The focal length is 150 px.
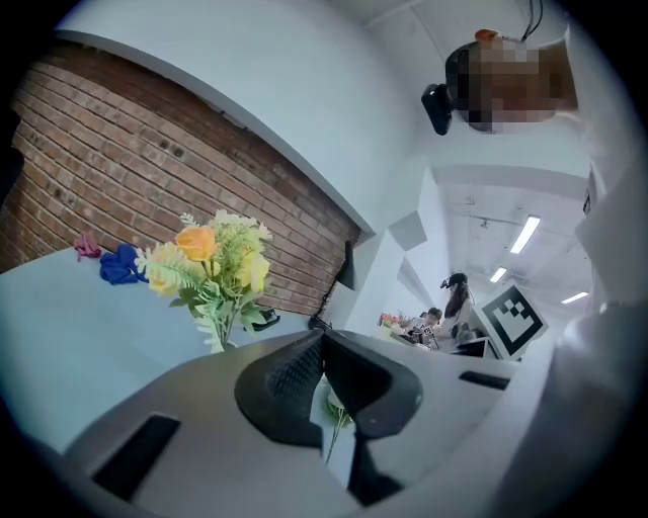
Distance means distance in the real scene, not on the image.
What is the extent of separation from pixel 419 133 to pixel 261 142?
1.57 metres

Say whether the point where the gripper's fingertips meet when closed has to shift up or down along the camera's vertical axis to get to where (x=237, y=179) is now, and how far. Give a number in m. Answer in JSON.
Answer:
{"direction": "up", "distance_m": 0.368}

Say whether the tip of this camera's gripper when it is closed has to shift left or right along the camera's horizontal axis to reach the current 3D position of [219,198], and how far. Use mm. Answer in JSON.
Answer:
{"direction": "left", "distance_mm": 409}

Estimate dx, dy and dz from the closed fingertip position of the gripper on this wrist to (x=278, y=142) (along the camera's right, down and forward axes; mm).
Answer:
(-178, -505, 394)

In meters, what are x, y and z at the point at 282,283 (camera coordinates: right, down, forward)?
(-0.203, 0.138, 0.767)

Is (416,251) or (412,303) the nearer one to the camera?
(416,251)

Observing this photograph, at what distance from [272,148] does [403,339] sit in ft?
5.61

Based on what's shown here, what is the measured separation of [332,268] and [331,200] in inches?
16.45

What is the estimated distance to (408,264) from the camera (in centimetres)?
144.3

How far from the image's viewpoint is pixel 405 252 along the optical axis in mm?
1200

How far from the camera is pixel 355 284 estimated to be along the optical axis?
74.8 cm

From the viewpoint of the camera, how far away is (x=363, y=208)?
846 mm

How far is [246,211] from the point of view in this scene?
589mm

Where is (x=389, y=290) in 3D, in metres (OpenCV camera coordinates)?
(0.531, 0.269, 1.142)

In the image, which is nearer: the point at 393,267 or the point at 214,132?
the point at 214,132

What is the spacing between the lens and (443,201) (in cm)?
216.5

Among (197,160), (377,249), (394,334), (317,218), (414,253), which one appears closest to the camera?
(197,160)

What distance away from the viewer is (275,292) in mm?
750

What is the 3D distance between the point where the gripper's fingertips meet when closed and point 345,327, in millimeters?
862

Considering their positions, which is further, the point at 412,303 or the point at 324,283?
the point at 412,303

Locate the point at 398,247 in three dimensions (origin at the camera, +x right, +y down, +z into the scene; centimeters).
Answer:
(57.9, -7.5, 109.3)

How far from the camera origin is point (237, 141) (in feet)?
1.61

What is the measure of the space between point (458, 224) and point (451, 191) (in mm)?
984

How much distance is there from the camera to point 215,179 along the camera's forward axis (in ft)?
1.58

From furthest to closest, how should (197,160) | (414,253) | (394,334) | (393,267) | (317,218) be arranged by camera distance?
(414,253) > (394,334) > (393,267) > (317,218) > (197,160)

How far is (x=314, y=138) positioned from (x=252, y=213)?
0.42 metres

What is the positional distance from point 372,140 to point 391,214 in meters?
0.50
